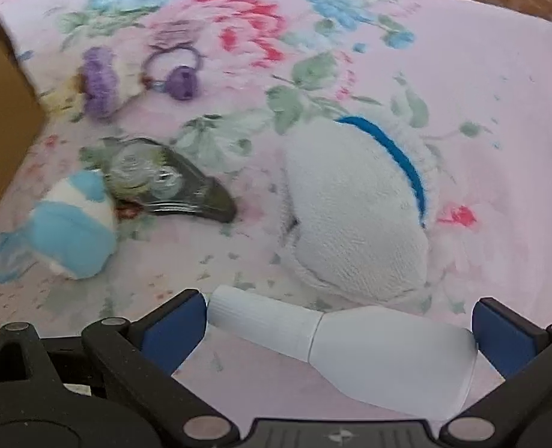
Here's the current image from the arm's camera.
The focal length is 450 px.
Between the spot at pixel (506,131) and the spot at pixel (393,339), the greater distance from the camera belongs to the spot at pixel (506,131).
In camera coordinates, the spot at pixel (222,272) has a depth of twenty-one centimetres.
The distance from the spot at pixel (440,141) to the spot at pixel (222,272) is thirteen centimetres.
